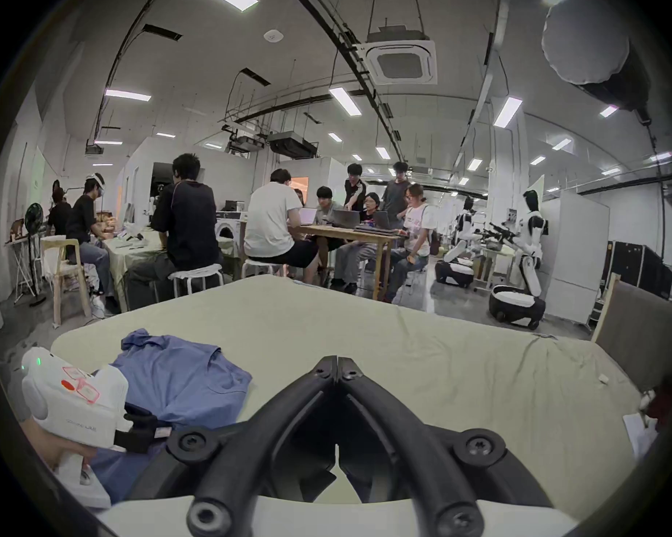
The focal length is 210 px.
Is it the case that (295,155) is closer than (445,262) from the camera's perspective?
No

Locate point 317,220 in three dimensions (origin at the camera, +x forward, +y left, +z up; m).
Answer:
(2.316, 0.217, 0.546)

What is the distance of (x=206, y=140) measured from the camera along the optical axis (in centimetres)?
570.5

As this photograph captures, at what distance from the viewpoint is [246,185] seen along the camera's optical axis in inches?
271.89

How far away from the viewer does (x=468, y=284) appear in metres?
3.027

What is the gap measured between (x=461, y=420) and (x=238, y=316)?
2.392 feet

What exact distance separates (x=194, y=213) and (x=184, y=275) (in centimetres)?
38.8

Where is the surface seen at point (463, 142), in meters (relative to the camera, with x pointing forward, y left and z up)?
(5.240, -4.270, 4.249)

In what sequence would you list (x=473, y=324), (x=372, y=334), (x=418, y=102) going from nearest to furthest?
1. (x=372, y=334)
2. (x=473, y=324)
3. (x=418, y=102)

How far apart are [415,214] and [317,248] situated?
107.2cm

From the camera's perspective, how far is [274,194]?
1.482m

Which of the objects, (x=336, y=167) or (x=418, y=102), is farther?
(x=336, y=167)

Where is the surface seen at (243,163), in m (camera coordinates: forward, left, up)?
(6.609, 3.480, 3.906)

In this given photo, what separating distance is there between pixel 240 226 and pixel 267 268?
3.440 feet

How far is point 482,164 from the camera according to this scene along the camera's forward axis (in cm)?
525.5

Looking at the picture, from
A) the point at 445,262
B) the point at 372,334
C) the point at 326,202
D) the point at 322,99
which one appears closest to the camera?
the point at 372,334

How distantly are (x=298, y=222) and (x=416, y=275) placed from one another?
284.0cm

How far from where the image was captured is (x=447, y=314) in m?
2.052

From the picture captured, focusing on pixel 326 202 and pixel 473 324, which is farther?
pixel 326 202

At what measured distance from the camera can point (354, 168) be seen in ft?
8.524

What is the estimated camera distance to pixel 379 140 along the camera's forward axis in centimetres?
652.4

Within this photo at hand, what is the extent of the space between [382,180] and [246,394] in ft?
27.725

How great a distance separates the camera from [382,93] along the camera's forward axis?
188.45 inches
